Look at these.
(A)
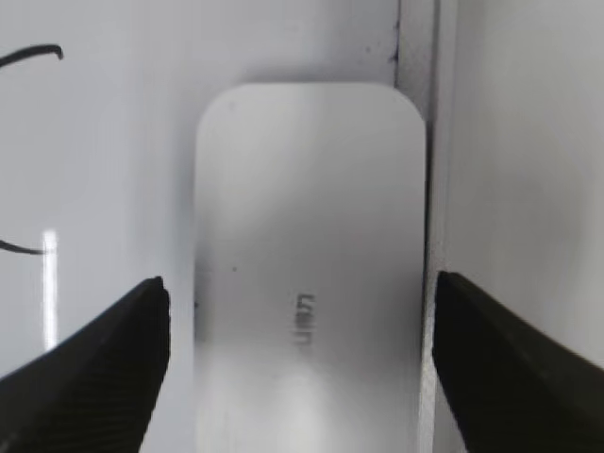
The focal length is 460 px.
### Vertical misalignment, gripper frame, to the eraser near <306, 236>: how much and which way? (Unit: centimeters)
up: 1.6

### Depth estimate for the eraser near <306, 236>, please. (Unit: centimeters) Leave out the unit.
12.2

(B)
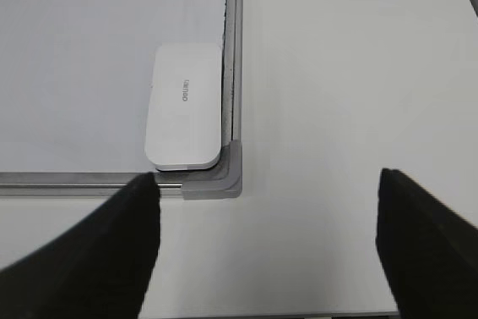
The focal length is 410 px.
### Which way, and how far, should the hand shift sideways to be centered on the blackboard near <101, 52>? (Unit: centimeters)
left: 16.0

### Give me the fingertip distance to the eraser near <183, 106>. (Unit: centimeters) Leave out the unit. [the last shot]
24.2

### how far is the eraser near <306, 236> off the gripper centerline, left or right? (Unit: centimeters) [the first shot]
right: 0.2

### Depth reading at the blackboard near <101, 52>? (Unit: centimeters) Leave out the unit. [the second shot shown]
41.5

